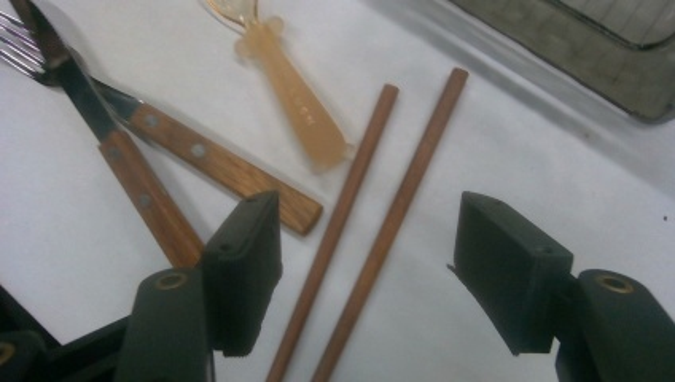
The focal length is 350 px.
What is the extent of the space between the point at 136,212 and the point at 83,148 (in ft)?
0.145

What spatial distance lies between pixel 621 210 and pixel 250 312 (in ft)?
0.542

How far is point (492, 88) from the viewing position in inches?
6.54

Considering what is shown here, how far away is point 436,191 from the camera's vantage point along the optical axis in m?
0.158

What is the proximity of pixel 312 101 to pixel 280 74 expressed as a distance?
0.021 m

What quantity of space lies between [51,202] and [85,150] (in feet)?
0.095

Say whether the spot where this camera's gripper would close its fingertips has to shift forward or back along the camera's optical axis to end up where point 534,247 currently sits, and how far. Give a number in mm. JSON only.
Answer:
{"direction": "back", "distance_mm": 41}

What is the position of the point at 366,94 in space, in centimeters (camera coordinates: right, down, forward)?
(1.5, -4.7, 16.9)

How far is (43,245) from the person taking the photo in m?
0.161

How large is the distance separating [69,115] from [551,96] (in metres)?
0.238

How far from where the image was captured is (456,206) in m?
0.156

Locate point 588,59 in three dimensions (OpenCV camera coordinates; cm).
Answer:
(10.9, -5.7, 14.9)

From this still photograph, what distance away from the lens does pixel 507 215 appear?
0.086 meters

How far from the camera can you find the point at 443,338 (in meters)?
0.146

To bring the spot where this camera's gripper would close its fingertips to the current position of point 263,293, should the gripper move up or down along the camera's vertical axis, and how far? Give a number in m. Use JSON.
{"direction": "down", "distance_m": 0.018}

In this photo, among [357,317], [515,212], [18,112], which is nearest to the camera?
[515,212]

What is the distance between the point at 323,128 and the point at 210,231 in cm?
7.0

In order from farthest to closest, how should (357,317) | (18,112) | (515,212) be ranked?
(18,112) > (357,317) > (515,212)

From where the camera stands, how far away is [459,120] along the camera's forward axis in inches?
6.46

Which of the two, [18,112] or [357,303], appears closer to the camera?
[357,303]

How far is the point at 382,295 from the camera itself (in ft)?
0.493

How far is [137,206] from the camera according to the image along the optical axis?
15.1 cm

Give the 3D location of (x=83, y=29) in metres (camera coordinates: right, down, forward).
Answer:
(-0.135, -0.086, 0.183)

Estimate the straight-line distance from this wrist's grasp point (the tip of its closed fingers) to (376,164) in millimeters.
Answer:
54

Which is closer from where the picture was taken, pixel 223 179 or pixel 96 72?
pixel 223 179

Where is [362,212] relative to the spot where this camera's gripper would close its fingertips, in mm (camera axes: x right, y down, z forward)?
(3, 3, 45)

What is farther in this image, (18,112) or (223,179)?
(18,112)
